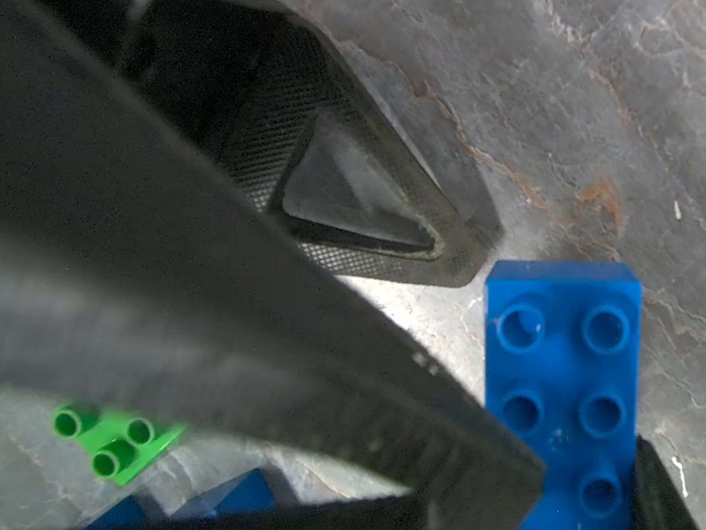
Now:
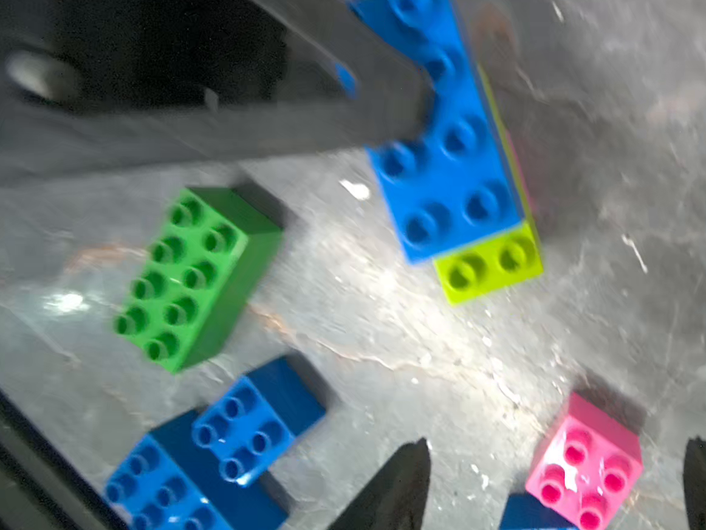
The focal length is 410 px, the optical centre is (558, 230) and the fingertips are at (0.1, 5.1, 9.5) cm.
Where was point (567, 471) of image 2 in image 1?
out of view
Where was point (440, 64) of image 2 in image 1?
[614, 405]
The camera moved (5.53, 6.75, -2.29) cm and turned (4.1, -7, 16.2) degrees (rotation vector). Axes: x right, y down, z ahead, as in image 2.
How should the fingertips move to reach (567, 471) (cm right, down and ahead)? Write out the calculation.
In image 1: out of view, so can't triangulate
Depth by eye ~ 14.6 cm
Right of the camera ~ 0.3 cm
Down from the camera ~ 8.0 cm
From the fingertips = (right, down, depth) - fingertips = (0.3, 8.0, 14.6) - (0.1, 5.1, 9.5) = (0.2, 2.9, 5.1) cm
Between the fingers? no
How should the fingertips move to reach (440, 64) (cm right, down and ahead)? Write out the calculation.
In image 1: (614, 405)
Lens distortion: small
Without the rotation = (614, 405) rotated by (-4.1, 7, -16.2) degrees = (723, 415)
Disparity in y = 415 - 64 = 351 px
Pixels from centre = 415 - 230 = 185 px
Depth = (focal length * move down - pixels from centre * move ahead) / disparity = (410 * 6.75 - 185 * (-2.29)) / 351 = (2767.5 - (-423.65)) / 351 = 3191.15 / 351 = 9.1 cm
Right of the camera ~ -2.6 cm
Down from the camera ~ -3.4 cm
From the fingertips = (right, down, depth) - fingertips = (-2.6, -3.4, 9.1) - (0.1, 5.1, 9.5) = (-2.7, -8.5, -0.4) cm
Between the fingers? no
